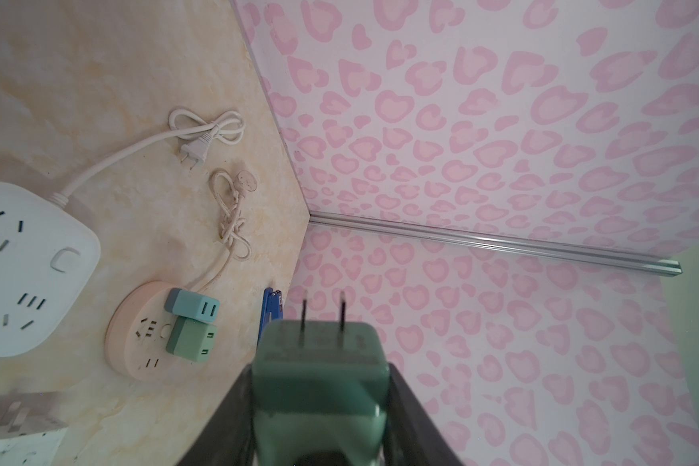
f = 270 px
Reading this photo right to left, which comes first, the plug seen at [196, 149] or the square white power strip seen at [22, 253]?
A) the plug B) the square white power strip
A
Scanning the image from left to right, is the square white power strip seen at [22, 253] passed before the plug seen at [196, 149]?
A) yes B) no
A
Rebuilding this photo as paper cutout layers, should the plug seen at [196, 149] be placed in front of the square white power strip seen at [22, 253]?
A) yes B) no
B
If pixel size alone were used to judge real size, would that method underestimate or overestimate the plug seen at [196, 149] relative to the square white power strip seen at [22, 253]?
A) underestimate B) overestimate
A
